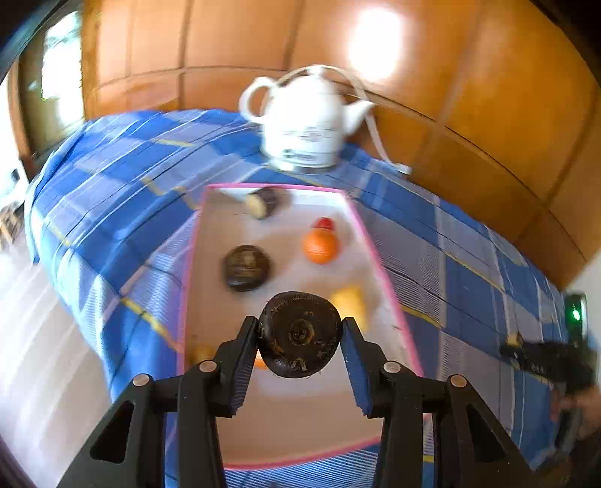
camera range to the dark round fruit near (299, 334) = 10 centimetres
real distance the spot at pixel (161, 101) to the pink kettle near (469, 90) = no pink kettle in view
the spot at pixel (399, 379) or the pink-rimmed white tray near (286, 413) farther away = the pink-rimmed white tray near (286, 413)
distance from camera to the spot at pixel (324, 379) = 18 centimetres
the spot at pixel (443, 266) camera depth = 31 centimetres
